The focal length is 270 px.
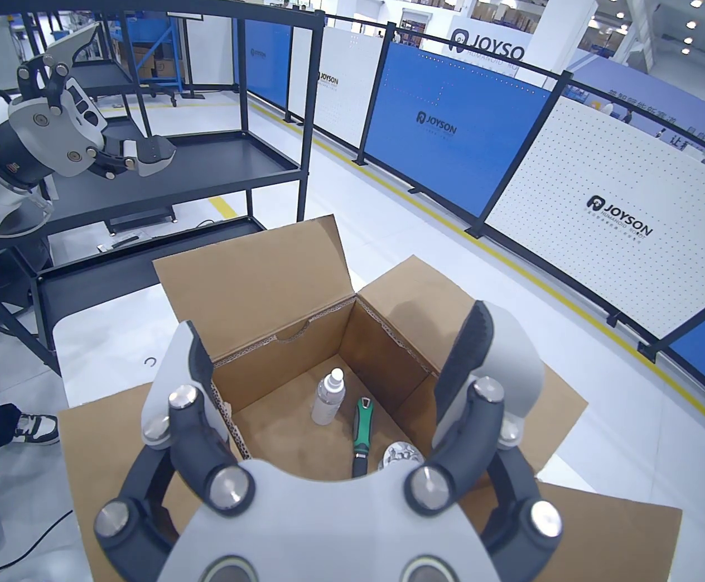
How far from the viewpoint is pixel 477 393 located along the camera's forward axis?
0.075 metres

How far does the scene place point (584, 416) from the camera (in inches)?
51.23

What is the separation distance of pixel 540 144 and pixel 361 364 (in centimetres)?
221.6

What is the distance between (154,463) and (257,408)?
371mm

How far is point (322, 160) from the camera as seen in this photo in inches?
104.62

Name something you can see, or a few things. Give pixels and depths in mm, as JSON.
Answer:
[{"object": "white bottle", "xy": [329, 397], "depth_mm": 338}]

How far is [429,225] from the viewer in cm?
220.1

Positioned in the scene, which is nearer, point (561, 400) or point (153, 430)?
point (153, 430)

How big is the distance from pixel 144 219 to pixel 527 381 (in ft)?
6.297

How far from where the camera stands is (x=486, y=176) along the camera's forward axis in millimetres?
2135

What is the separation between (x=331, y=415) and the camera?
15.26 inches

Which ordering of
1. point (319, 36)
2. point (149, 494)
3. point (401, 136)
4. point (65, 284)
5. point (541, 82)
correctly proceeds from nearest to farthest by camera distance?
point (149, 494), point (319, 36), point (65, 284), point (541, 82), point (401, 136)

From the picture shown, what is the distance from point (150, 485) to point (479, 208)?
8.397ft

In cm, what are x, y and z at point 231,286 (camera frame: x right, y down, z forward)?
(-13.9, 0.0, 29.8)

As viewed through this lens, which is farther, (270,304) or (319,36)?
(319,36)

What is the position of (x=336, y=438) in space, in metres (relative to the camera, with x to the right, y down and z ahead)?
(-0.026, 0.225, 0.396)

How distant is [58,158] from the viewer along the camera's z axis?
0.228m

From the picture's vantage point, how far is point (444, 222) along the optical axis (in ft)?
7.540
